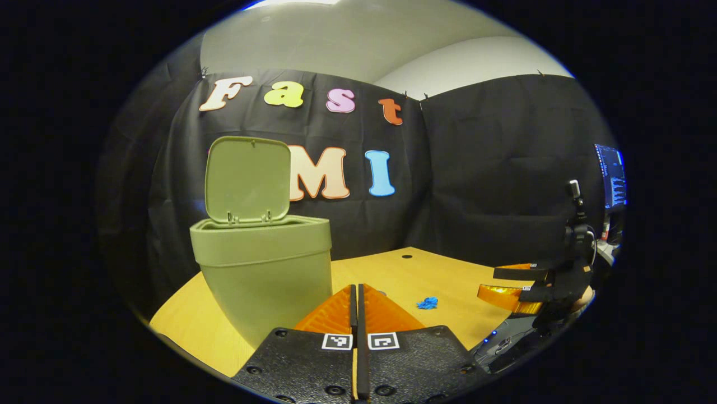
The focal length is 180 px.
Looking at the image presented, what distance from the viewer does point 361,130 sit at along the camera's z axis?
0.910 metres

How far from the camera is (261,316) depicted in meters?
0.156

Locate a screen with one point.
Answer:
[611,177]

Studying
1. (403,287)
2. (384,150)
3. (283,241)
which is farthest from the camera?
(384,150)

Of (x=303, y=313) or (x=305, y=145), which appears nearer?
(x=303, y=313)

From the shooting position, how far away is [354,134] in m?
0.892

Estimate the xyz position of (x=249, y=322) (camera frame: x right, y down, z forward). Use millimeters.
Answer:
(-139, 171, 144)

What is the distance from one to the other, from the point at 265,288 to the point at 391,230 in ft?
2.751

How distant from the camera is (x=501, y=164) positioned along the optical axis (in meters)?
0.709

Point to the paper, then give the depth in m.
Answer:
[427, 304], 0.368 m

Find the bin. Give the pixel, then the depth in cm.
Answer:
[262,263], 16.2 cm

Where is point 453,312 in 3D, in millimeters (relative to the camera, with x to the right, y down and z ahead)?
(238, 307, 315)

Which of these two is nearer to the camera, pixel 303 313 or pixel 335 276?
pixel 303 313

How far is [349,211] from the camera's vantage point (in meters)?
0.853

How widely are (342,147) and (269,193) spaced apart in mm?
611

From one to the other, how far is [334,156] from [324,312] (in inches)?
32.37

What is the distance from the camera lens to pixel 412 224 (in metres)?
1.012

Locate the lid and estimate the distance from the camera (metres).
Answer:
(247, 179), 0.297 metres

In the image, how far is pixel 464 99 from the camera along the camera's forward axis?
0.820 meters

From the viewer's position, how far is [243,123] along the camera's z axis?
0.637 meters
